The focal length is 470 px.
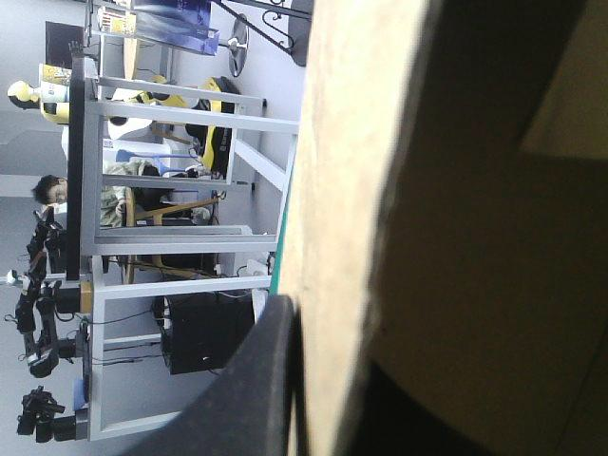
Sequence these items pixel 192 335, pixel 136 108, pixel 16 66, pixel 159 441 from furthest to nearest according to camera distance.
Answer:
pixel 16 66
pixel 192 335
pixel 136 108
pixel 159 441

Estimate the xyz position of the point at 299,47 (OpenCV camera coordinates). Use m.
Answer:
(-0.009, -1.122, 3.355)

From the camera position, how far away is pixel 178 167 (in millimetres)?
5382

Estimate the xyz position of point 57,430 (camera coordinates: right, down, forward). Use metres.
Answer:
(-1.466, 1.361, 2.859)

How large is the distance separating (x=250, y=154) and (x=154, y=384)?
6.238ft

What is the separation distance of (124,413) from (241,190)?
216.5cm

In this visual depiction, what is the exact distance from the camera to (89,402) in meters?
2.732

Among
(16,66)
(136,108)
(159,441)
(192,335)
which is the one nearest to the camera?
(159,441)

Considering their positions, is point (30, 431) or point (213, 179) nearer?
point (30, 431)

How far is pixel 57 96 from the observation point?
3730 millimetres

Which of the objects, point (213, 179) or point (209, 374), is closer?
point (209, 374)

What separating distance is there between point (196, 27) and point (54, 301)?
1847 millimetres

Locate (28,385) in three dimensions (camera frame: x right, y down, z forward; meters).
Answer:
(-1.863, 1.231, 3.243)

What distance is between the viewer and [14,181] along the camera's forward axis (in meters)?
4.686

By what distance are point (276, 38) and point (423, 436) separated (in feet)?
12.743

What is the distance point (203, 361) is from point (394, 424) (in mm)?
3314

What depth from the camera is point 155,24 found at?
9.781ft

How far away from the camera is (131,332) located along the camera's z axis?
3.382m

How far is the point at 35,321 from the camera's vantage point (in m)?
2.653

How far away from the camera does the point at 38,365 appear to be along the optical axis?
8.955 ft

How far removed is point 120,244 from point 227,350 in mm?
1157

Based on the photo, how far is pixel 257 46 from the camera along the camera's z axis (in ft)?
13.729

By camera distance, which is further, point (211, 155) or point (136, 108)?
point (211, 155)
